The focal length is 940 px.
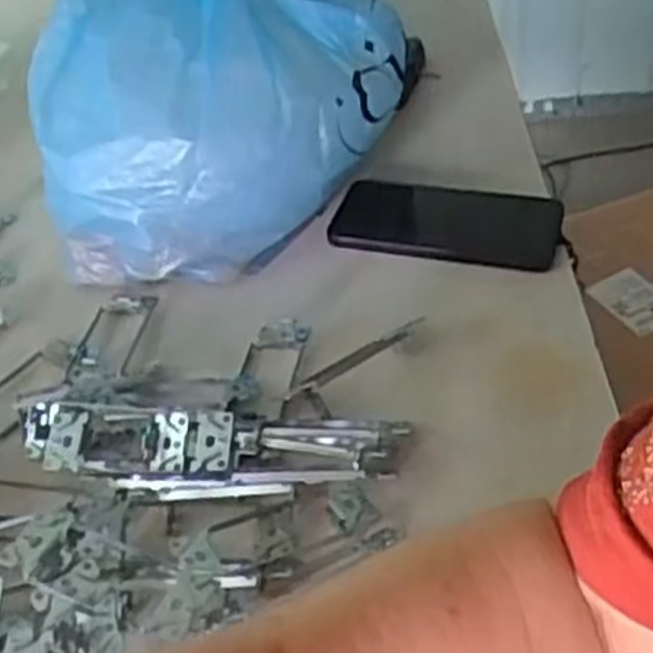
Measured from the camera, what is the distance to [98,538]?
0.49 metres

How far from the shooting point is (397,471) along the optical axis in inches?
20.97

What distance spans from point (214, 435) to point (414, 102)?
1.390ft

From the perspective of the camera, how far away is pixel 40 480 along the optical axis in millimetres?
555

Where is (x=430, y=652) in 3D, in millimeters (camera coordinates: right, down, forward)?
(38, 118, 342)

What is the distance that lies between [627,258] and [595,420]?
687 millimetres

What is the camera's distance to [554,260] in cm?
65.8

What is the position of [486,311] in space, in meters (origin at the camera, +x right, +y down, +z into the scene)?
(0.107, -0.010, 0.627)

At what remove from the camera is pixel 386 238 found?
68.4 centimetres

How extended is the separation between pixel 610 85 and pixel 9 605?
1.88 meters

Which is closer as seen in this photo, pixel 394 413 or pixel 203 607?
pixel 203 607

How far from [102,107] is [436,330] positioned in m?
0.27

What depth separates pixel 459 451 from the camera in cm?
55.0

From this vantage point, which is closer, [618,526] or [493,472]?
[618,526]

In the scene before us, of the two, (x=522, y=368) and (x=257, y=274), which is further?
(x=257, y=274)

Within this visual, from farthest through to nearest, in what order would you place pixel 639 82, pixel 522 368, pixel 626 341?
pixel 639 82 > pixel 626 341 > pixel 522 368

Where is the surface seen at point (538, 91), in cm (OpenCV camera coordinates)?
(43.7, -48.5, 191.3)

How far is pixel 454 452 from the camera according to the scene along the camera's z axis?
548 mm

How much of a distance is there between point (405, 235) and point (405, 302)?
0.235 ft

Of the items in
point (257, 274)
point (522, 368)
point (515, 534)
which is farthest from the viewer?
point (257, 274)

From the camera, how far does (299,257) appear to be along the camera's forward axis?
66.8 centimetres

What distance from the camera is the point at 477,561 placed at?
0.37 m

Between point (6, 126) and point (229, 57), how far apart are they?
0.32m
